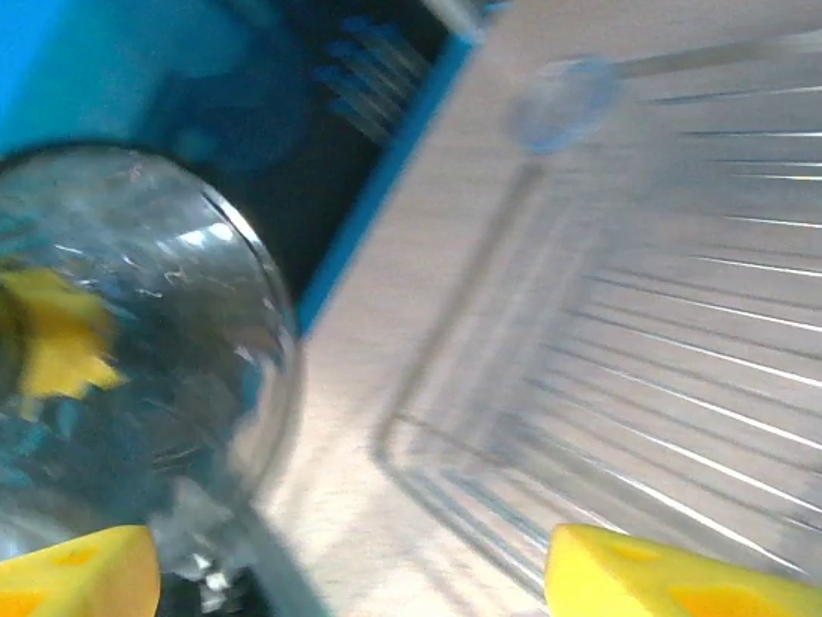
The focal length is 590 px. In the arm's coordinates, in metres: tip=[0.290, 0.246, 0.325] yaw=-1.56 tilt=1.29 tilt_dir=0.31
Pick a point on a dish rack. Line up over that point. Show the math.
Dish rack: pixel (640, 347)
Spot straight below the gripper: below the picture
Gap right in the picture ≈ -0.019 m
Gap up in the picture ≈ 0.226 m
Picture right, in the arm's axes = (cos(yaw), sin(yaw)) = (cos(-1.56), sin(-1.56)) = (0.011, -1.000)
Picture up, in the arm's axes = (-sin(yaw), cos(yaw)) = (1.000, 0.011)
Move = gap right × picture right + gap up × picture up = -0.019 × (0.011, -1.000) + 0.226 × (1.000, 0.011) = (0.226, 0.021) m
New position = tip + move = (0.290, 0.246) + (0.226, 0.021) = (0.516, 0.267) m
Distance to move = √(0.226² + 0.021²) = 0.227 m
Lined up before moving (within 0.02 m)? 0.227 ≥ 0.02, so no
